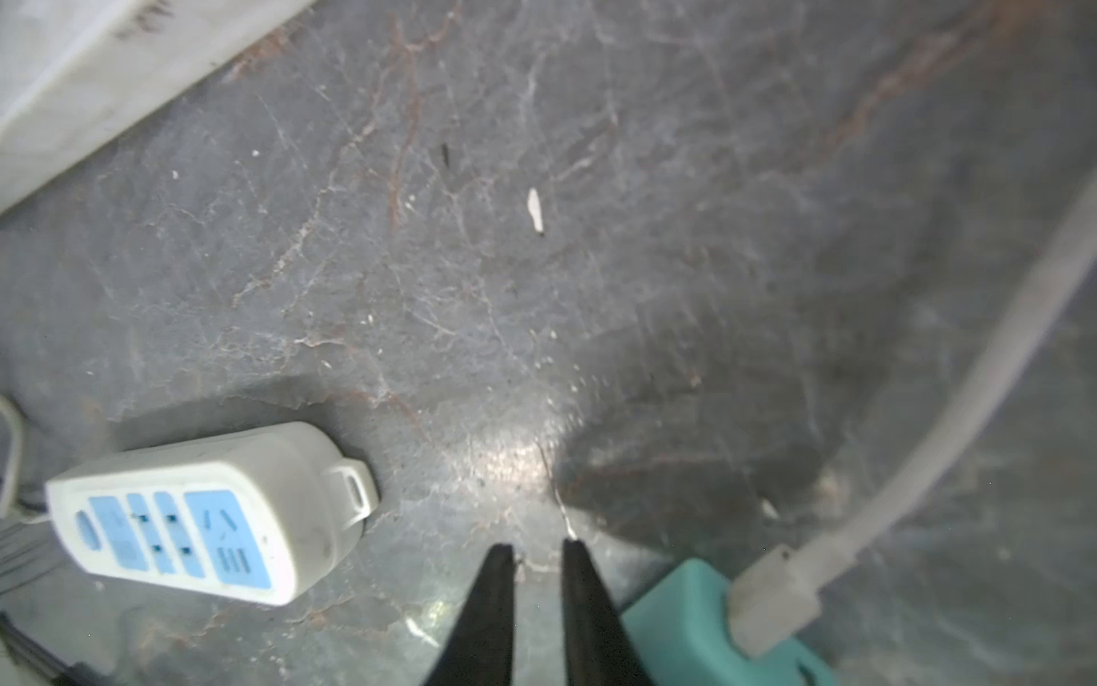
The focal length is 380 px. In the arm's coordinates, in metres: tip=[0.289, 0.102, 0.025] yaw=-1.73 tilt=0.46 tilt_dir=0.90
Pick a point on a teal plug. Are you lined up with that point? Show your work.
Teal plug: pixel (676, 622)
Going straight down, the gripper lands at: (554, 517)
Gap right in the picture ≈ 0.033 m
Gap up in the picture ≈ 0.000 m
Picture right, in the arm's axes = (cos(yaw), sin(yaw)) = (cos(-1.73), sin(-1.73)) = (-0.159, -0.987)
Picture up, in the arm's axes = (-sin(yaw), cos(yaw)) = (0.987, -0.159)
Move = gap right · picture right + gap up · picture up = 0.033 · (-0.159, -0.987) + 0.000 · (0.987, -0.159) = (-0.005, -0.033) m
Goal = tip + move = (0.289, 0.102) + (-0.005, -0.033) = (0.284, 0.069) m
Length of the move = √((-0.005)² + (-0.033)²) = 0.033 m
Lined up (within 0.02 m)? 0.033 ≥ 0.02, so no
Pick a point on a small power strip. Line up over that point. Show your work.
Small power strip: pixel (234, 515)
Going straight down, the gripper lands at: (554, 517)
Gap right in the picture ≈ -0.098 m
Gap up in the picture ≈ -0.009 m
Picture right, in the arm's axes = (cos(yaw), sin(yaw)) = (cos(-1.73), sin(-1.73)) = (-0.159, -0.987)
Picture up, in the arm's axes = (-sin(yaw), cos(yaw)) = (0.987, -0.159)
Move = gap right · picture right + gap up · picture up = -0.098 · (-0.159, -0.987) + (-0.009) · (0.987, -0.159) = (0.007, 0.098) m
Goal = tip + move = (0.289, 0.102) + (0.007, 0.098) = (0.296, 0.200) m
Length of the move = √(0.007² + 0.098²) = 0.098 m
Lined up before the move (within 0.02 m)? 0.098 ≥ 0.02, so no
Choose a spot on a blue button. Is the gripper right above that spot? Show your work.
Blue button: pixel (85, 527)
Going straight down, the gripper lands at: (554, 517)
Gap right in the picture ≈ -0.229 m
Gap up in the picture ≈ -0.055 m
Picture right, in the arm's axes = (cos(yaw), sin(yaw)) = (cos(-1.73), sin(-1.73)) = (-0.159, -0.987)
Picture up, in the arm's axes = (-sin(yaw), cos(yaw)) = (0.987, -0.159)
Move = gap right · picture right + gap up · picture up = -0.229 · (-0.159, -0.987) + (-0.055) · (0.987, -0.159) = (-0.018, 0.235) m
Goal = tip + move = (0.289, 0.102) + (-0.018, 0.235) = (0.271, 0.337) m
Length of the move = √((-0.018)² + 0.235²) = 0.236 m
Lined up (within 0.02 m)? 0.236 ≥ 0.02, so no
